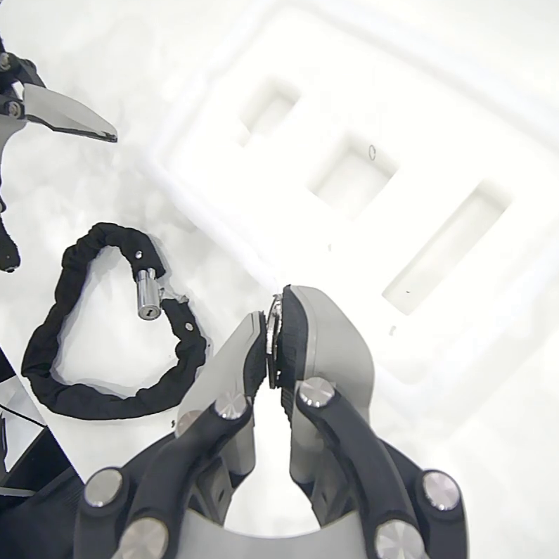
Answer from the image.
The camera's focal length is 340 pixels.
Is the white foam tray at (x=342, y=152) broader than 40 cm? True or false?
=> false
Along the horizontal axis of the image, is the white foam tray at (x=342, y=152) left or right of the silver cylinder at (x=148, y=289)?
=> right
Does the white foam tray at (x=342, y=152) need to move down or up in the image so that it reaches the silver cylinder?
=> down
